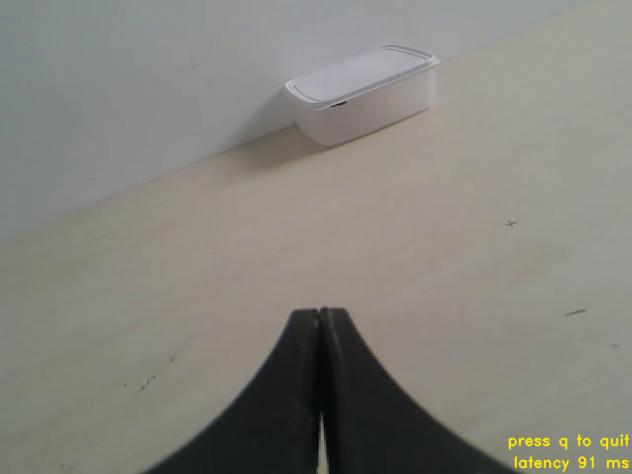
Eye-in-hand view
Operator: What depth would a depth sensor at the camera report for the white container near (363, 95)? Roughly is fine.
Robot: From where the picture was taken, the white container near (363, 95) is about 0.59m away.
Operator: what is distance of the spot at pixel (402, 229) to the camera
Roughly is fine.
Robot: From the lens, the spot at pixel (402, 229) is about 0.44m away.
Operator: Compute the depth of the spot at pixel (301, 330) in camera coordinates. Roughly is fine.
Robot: Relative to the camera, the spot at pixel (301, 330) sits at a depth of 0.10m.
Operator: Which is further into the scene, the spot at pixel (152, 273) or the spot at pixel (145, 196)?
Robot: Of the spot at pixel (152, 273) and the spot at pixel (145, 196), the one with the larger depth is the spot at pixel (145, 196).
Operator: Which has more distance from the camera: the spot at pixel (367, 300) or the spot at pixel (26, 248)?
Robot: Between the spot at pixel (26, 248) and the spot at pixel (367, 300), the more distant from the lens is the spot at pixel (26, 248).
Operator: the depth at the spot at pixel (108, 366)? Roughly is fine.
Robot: Relative to the camera, the spot at pixel (108, 366) sits at a depth of 0.39m.
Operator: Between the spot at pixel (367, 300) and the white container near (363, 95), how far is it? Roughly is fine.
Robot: Between the white container near (363, 95) and the spot at pixel (367, 300), the distance is 0.30m.
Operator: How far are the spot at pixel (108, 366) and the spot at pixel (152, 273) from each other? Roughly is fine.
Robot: distance from the spot at pixel (108, 366) to the spot at pixel (152, 273) is roughly 0.11m
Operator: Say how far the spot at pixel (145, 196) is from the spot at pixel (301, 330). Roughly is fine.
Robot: A straight line from the spot at pixel (145, 196) to the spot at pixel (301, 330) would be 0.57m long.
